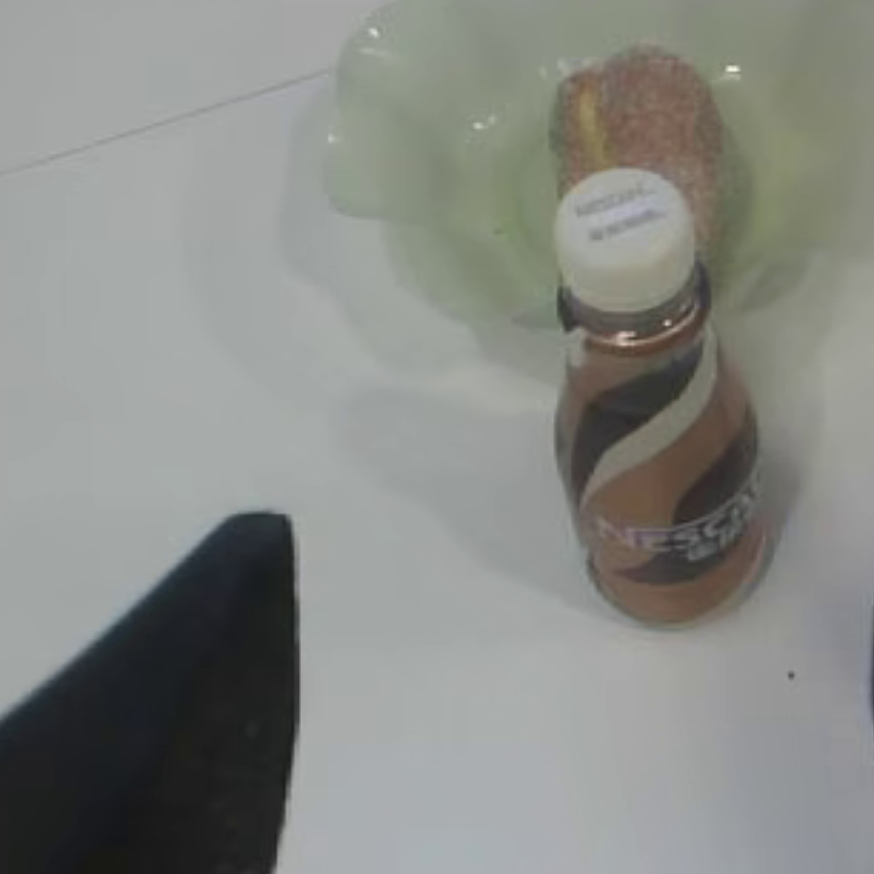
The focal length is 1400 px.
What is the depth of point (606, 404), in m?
0.35
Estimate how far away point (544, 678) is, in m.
0.42
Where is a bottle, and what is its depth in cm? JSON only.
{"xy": [655, 412], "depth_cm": 34.6}
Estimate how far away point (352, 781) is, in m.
0.41
